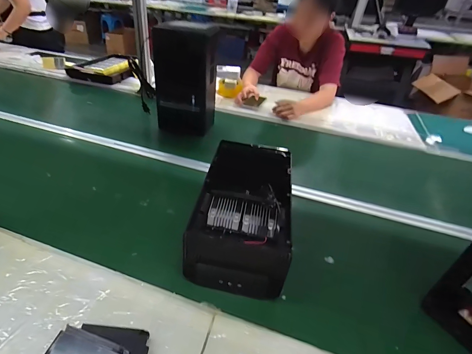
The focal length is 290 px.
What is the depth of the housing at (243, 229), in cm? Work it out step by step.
Endpoints: (236, 142), (236, 294)
Actual size: about 34.3 cm
Size in pixels = 294 - 142 = 152 px
Depth = focal length * actual size / size in pixels = 290 * 34.3 / 152 = 65.4 cm
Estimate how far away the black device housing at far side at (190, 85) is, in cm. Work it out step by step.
Endpoints: (186, 20), (178, 133)
Actual size: about 40.6 cm
Size in pixels = sqrt((186 - 178)^2 + (133 - 20)^2) = 113 px
Depth = focal length * actual size / size in pixels = 290 * 40.6 / 113 = 104.2 cm
